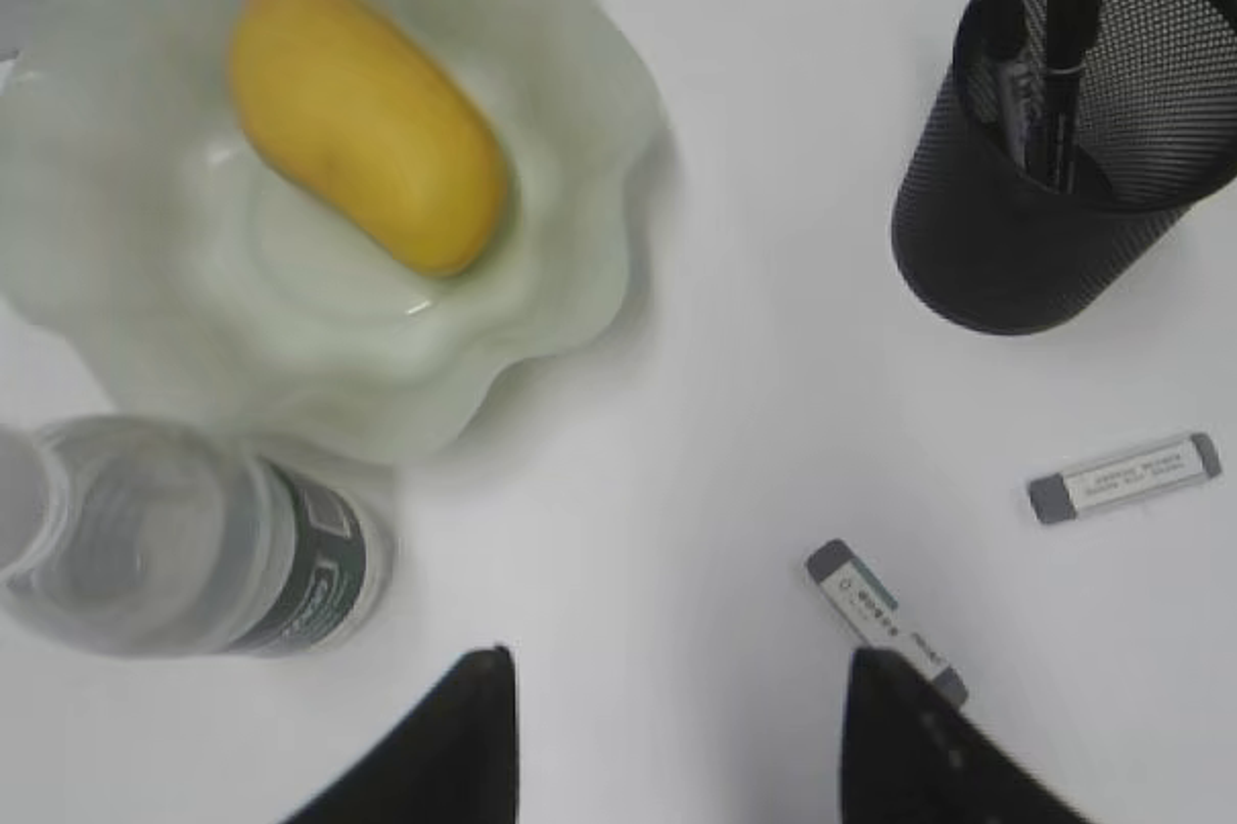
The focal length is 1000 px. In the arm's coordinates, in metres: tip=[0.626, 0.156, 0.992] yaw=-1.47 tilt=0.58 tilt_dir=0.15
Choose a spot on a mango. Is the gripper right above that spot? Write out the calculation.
Mango: at (348, 109)
Going straight down, the gripper lands at: (681, 684)
Error right in the picture ≈ -0.106 m
Error up in the picture ≈ 0.177 m
Picture right, in the arm's axes = (cos(yaw), sin(yaw)) = (cos(-1.47), sin(-1.47)) = (0.101, -0.995)
Picture up, in the arm's axes = (-sin(yaw), cos(yaw)) = (0.995, 0.101)
Move = error right × picture right + error up × picture up = -0.106 × (0.101, -0.995) + 0.177 × (0.995, 0.101) = (0.165, 0.123) m
Target = tip + move = (0.626, 0.156) + (0.165, 0.123) = (0.791, 0.279) m
Distance to move = √(0.165² + 0.123²) = 0.206 m
Lined up (within 0.02 m)? 0.206 ≥ 0.02, so no
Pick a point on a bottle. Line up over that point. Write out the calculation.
Bottle: at (152, 538)
Going straight down, the gripper lands at: (681, 684)
Error right in the picture ≈ -0.116 m
Error up in the picture ≈ 0.032 m
Picture right, in the arm's axes = (cos(yaw), sin(yaw)) = (cos(-1.47), sin(-1.47)) = (0.101, -0.995)
Picture up, in the arm's axes = (-sin(yaw), cos(yaw)) = (0.995, 0.101)
Move = error right × picture right + error up × picture up = -0.116 × (0.101, -0.995) + 0.032 × (0.995, 0.101) = (0.020, 0.119) m
Target = tip + move = (0.626, 0.156) + (0.020, 0.119) = (0.646, 0.275) m
Distance to move = √(0.020² + 0.119²) = 0.121 m
Already lined up (within 0.02 m)? 0.121 ≥ 0.02, so no
